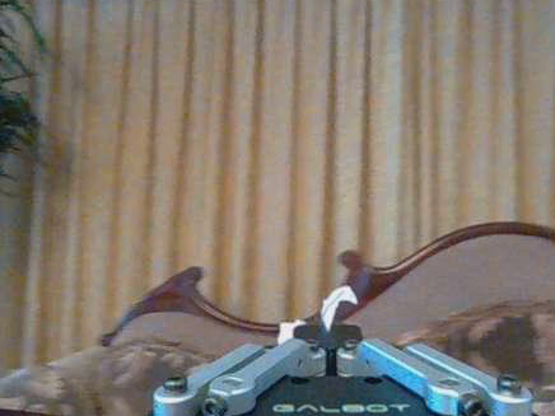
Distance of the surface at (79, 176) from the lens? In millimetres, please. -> 2532
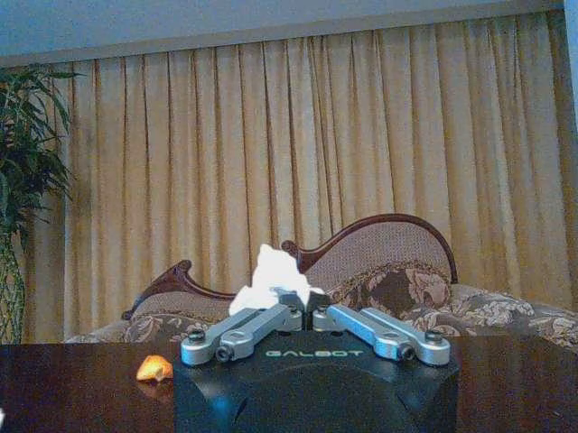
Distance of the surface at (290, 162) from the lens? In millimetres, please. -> 2341
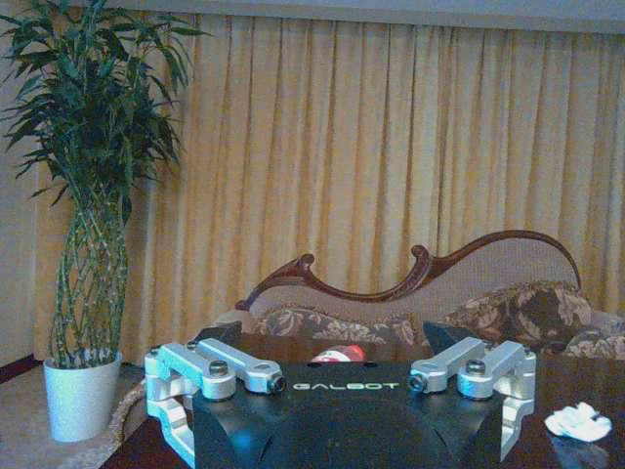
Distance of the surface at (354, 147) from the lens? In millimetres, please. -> 2443
